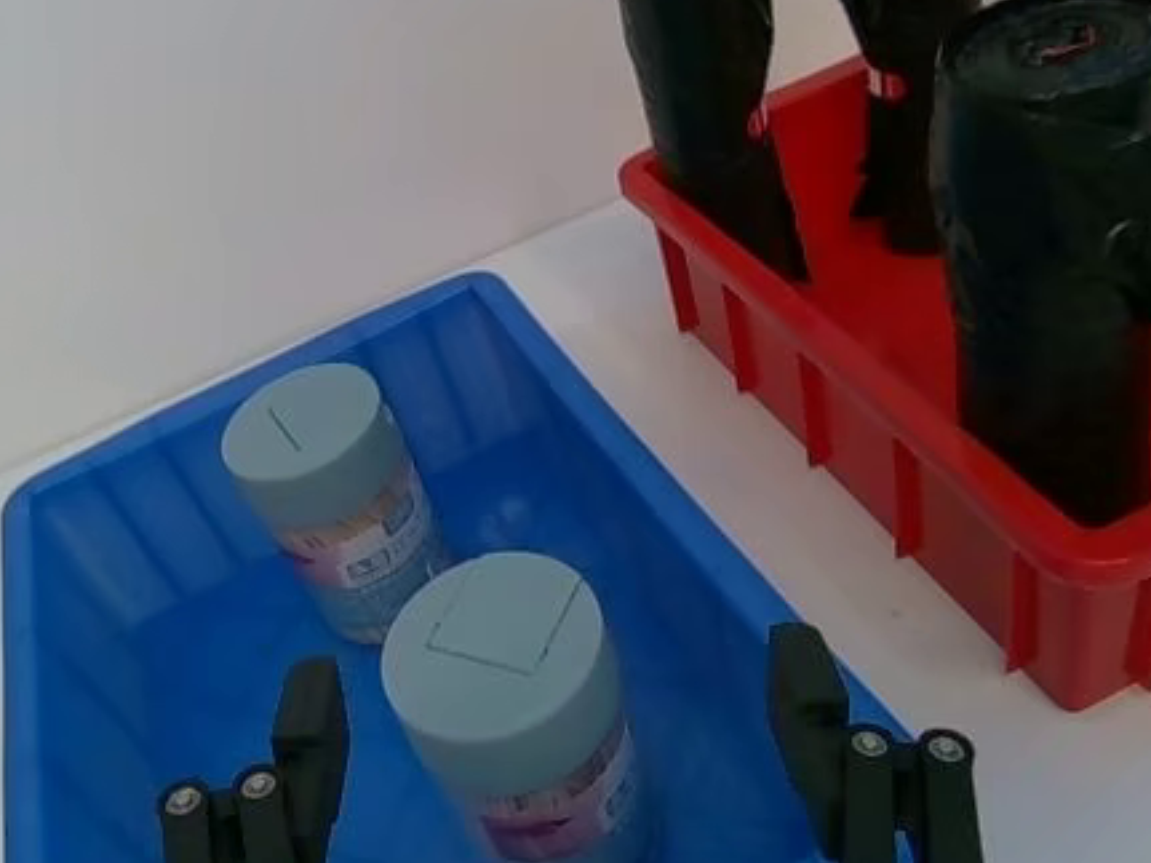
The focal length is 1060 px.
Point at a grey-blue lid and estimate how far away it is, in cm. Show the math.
Position in the image: (498, 653)
Endpoints: (464, 565), (539, 788)
Size in the image = √((539 − 464)² + (788 − 565)²) = 235 px
True size ≈ 5.0 cm
Distance = focal length × true size ÷ size in the image = 1060 × 5.0 ÷ 235 = 22.6 cm
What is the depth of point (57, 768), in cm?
24.9
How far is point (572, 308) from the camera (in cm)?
45.8
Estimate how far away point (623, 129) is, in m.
0.50
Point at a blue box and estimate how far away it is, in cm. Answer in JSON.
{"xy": [161, 618], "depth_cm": 36.4}
